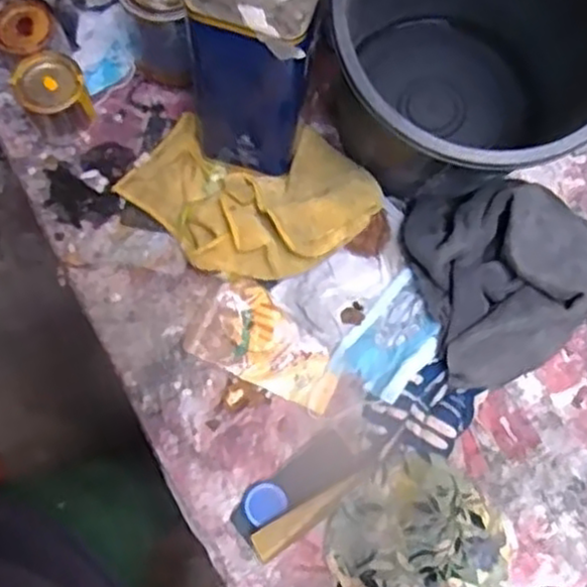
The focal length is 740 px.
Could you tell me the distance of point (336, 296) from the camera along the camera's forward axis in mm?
774

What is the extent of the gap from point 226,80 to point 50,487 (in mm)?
453

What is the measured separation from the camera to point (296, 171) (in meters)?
0.786

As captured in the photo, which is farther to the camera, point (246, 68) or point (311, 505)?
point (246, 68)

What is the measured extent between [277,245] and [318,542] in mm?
294

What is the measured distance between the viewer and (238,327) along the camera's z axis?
2.538ft

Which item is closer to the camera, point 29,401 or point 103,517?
point 103,517

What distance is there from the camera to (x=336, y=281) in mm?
776

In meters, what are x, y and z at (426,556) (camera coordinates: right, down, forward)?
(0.127, 0.252, 0.705)

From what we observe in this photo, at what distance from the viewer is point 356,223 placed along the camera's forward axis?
74.5cm

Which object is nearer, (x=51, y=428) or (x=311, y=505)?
(x=311, y=505)

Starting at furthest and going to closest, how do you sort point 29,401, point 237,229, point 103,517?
point 29,401 → point 237,229 → point 103,517

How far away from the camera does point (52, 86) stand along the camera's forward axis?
31.01 inches

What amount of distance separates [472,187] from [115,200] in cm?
38.2

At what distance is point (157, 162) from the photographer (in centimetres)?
82.0

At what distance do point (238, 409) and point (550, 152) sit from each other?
0.381m

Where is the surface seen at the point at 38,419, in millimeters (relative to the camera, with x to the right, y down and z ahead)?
(-505, 249, 1446)

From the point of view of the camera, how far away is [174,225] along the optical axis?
79.2 centimetres

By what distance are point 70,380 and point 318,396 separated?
0.837 metres

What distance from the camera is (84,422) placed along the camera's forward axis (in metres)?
1.460

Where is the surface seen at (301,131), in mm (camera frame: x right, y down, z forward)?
(8, -177, 813)

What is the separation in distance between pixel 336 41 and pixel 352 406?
1.164 feet

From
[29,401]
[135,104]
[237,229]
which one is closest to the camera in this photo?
[237,229]
